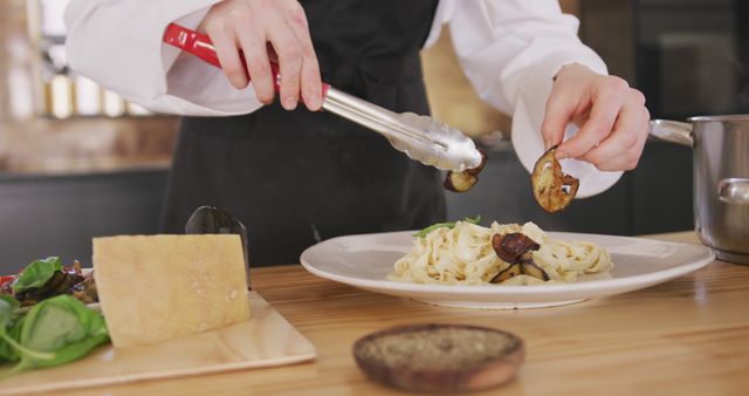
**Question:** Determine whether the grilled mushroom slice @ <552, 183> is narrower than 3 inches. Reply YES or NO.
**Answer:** YES.

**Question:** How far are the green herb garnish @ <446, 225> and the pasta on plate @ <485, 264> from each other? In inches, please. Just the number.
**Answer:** 2.6

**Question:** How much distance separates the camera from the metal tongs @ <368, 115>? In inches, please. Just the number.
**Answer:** 39.2

